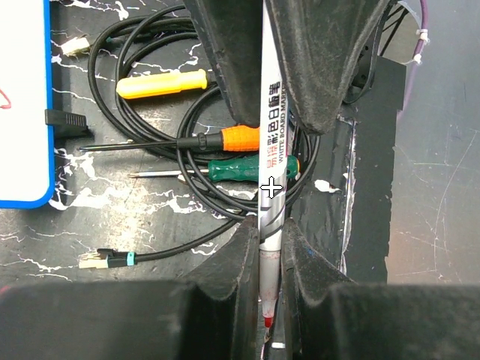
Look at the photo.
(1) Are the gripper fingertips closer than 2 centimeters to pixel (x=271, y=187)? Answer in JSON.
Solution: {"estimate": false}
